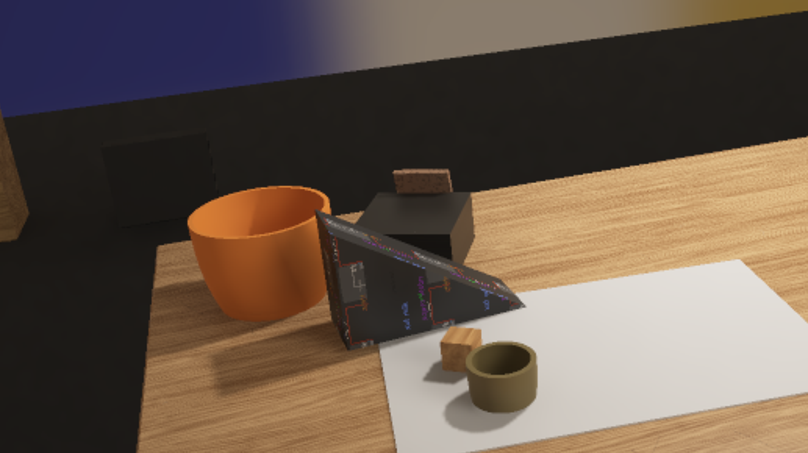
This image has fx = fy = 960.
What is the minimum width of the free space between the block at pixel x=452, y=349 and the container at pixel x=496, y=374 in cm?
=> 1.3 cm
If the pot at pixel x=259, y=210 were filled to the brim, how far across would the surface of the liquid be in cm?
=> 11.0 cm
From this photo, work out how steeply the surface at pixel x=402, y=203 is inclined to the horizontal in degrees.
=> 0 degrees
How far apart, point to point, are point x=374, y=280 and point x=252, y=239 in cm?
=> 10.8 cm
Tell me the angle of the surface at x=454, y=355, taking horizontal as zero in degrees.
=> 90 degrees
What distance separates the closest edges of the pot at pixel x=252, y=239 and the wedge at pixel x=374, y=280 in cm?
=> 1.9 cm
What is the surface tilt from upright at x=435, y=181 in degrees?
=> 17 degrees
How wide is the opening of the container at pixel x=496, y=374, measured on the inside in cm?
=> 4.1 cm
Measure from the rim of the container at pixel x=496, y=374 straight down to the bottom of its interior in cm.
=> 2.4 cm
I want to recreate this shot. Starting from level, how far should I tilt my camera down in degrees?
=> 22 degrees
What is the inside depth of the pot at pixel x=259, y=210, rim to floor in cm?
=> 7.9 cm
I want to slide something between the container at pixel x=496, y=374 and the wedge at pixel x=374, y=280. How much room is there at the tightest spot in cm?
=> 8.9 cm
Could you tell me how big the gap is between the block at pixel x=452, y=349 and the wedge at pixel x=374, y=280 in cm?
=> 4.3 cm
